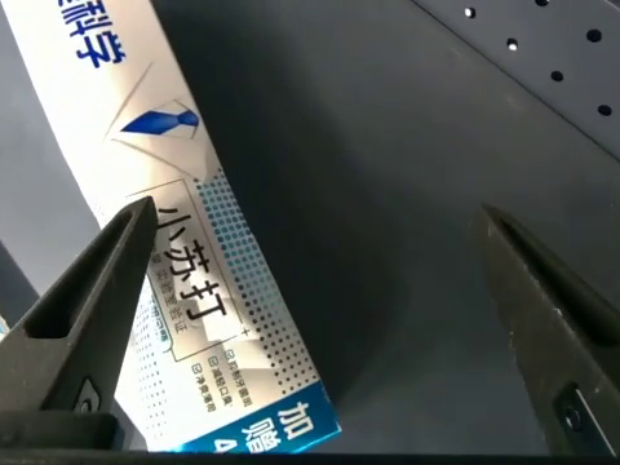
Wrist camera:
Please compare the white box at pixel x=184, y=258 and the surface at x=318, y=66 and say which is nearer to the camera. white box at pixel x=184, y=258
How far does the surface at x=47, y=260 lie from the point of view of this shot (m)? 0.171
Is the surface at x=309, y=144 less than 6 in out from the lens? no
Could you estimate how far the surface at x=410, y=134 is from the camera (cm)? 19.6
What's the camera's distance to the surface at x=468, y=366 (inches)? 6.2
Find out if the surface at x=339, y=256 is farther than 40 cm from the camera no
